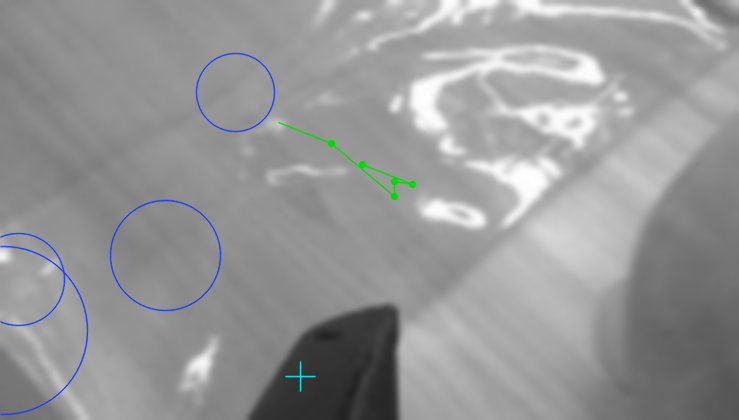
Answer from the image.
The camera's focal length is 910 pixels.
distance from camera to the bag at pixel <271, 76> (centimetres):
30.8
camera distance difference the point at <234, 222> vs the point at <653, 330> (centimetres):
11.7
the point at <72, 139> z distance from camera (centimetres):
30.6
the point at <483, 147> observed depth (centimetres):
27.7
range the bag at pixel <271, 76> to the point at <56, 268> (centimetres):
8.9
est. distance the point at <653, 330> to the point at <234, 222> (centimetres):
14.9
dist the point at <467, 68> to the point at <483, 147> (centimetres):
3.3
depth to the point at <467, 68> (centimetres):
29.7
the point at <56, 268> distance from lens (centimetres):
27.8
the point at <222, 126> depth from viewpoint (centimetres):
29.9
